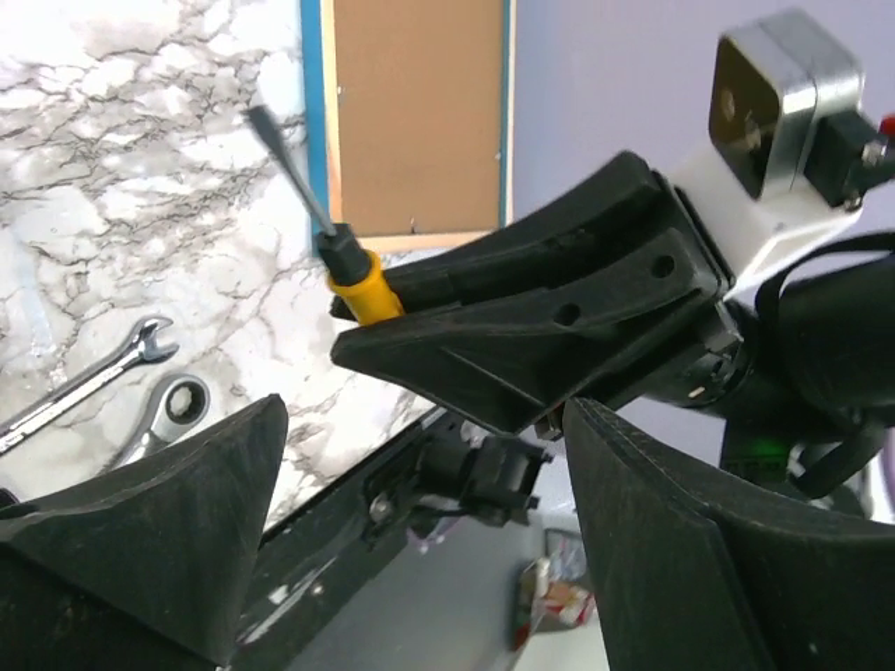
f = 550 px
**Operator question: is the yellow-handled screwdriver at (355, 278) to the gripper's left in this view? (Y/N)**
Y.

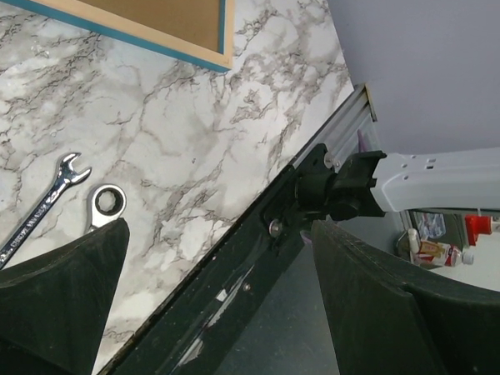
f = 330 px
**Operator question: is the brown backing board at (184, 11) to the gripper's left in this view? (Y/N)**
Y.

